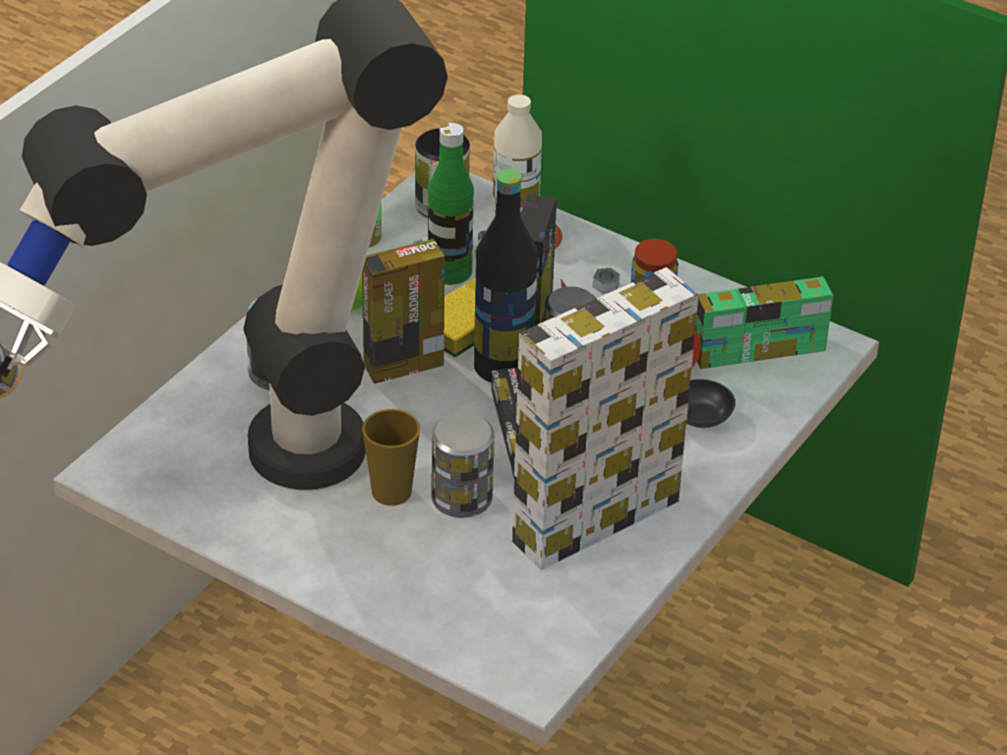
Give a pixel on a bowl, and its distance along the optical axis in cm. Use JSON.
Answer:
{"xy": [709, 403], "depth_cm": 321.2}

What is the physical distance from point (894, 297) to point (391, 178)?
4.381 feet

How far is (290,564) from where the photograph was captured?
9.798 ft

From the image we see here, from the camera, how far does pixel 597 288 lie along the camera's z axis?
338.2cm

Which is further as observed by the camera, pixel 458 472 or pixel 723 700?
pixel 723 700

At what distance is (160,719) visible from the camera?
3678mm

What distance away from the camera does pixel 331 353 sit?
296.5 cm

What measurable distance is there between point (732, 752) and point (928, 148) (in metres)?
0.91

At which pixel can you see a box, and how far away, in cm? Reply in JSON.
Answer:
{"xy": [602, 416], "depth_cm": 288.9}

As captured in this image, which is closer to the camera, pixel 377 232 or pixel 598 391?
pixel 598 391

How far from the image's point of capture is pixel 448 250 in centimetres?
334.8

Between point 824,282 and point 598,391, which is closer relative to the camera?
point 598,391

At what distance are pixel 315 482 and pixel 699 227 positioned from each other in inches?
36.08

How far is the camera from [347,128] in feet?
9.22

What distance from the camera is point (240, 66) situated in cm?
340.6

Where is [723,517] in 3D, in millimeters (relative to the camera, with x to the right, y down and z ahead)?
(264, 168, 3063)

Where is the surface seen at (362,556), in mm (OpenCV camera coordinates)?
(-166, 211, 2999)

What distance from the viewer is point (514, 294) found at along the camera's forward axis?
3.14 metres

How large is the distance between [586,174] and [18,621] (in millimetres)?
1069
